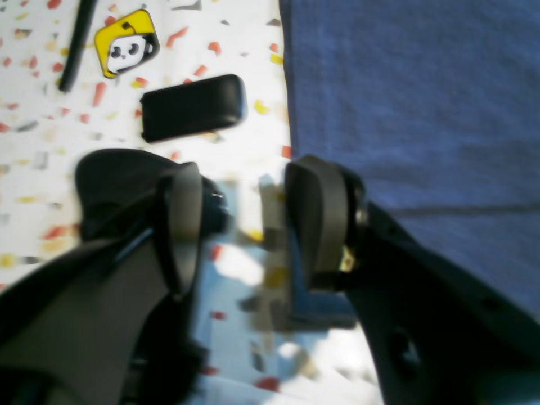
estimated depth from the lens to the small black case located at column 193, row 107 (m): 0.21
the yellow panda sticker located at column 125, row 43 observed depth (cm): 24
